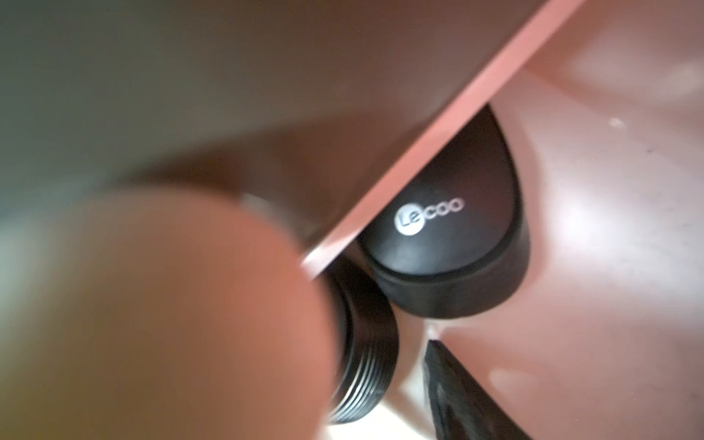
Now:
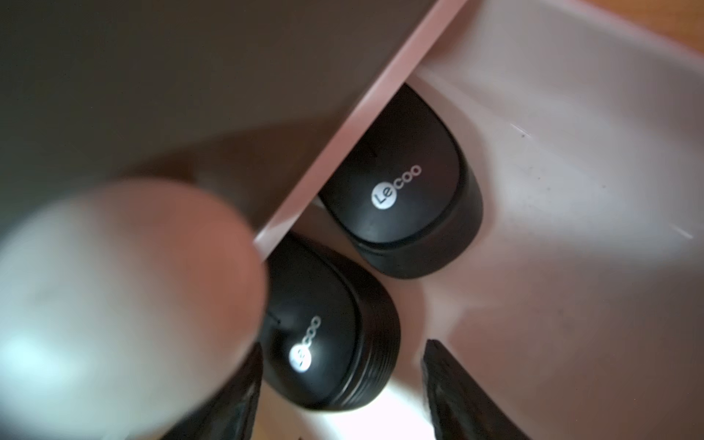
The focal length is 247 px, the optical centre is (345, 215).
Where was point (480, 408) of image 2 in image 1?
on the gripper
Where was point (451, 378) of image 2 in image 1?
on the gripper
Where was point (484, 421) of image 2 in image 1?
on the gripper
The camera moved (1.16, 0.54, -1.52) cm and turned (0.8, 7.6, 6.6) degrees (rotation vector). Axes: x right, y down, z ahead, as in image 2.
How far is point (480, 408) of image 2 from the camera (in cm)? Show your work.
Same point in image 1: it moves with the camera, so can't triangulate
Estimated depth ~ 6.5 cm
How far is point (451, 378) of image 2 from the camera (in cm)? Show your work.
Same point in image 1: it moves with the camera, so can't triangulate
Estimated depth ~ 7.6 cm
